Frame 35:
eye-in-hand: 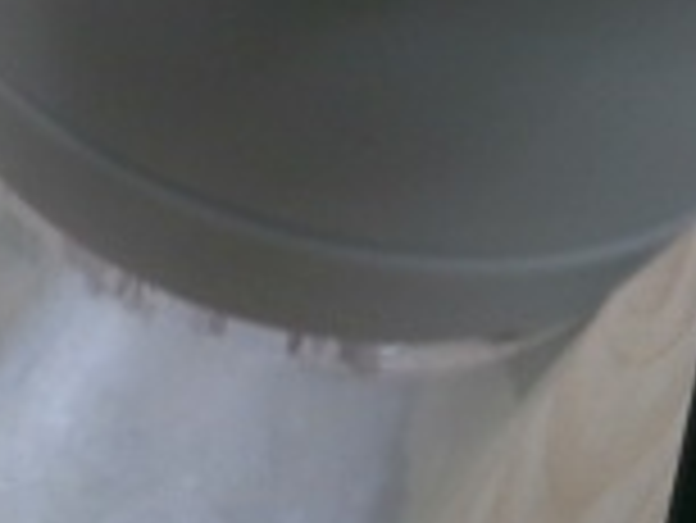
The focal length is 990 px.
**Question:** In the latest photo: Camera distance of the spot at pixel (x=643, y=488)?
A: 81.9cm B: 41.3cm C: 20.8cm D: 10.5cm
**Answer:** C

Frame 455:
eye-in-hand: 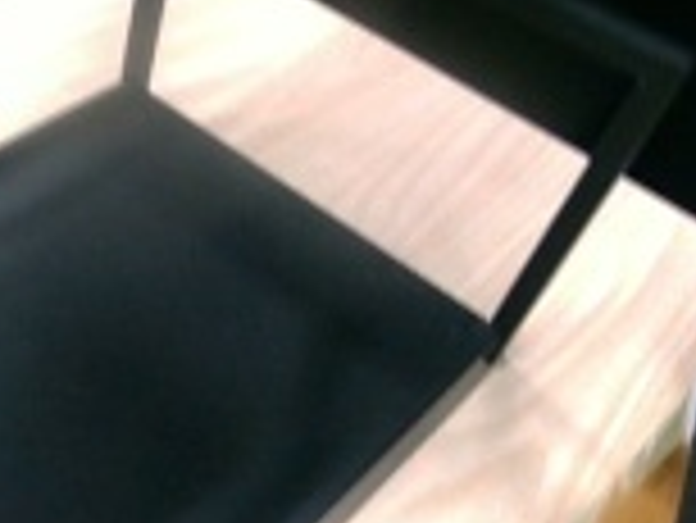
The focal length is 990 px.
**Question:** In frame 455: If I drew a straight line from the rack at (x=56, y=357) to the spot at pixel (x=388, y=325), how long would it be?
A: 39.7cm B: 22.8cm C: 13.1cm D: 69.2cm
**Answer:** C

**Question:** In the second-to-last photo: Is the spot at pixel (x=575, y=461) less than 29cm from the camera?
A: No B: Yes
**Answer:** B

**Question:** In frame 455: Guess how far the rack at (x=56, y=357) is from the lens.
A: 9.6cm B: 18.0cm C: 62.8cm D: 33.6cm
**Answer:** D

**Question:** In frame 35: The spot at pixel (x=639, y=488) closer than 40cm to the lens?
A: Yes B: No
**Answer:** A

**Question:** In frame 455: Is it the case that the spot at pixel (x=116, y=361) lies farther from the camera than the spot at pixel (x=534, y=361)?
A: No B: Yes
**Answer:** A

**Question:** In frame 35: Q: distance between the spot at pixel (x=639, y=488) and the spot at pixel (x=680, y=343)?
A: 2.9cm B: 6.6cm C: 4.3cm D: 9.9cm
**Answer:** C

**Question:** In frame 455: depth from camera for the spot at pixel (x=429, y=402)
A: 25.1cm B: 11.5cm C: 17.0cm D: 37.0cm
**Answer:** D

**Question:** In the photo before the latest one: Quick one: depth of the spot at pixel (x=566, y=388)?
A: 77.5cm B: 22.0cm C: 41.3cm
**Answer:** B

